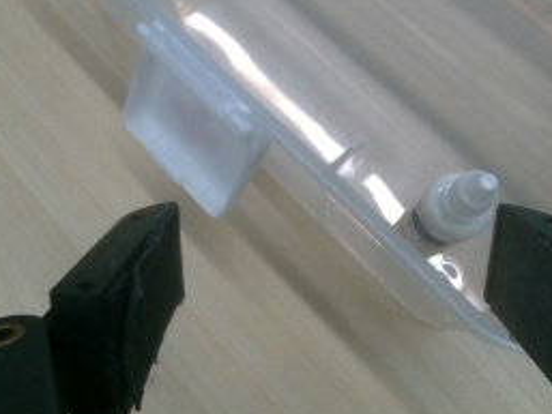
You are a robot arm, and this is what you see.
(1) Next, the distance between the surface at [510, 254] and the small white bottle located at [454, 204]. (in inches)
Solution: 3.9
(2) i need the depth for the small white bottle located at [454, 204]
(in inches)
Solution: 7.4
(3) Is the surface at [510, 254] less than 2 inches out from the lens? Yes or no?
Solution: no
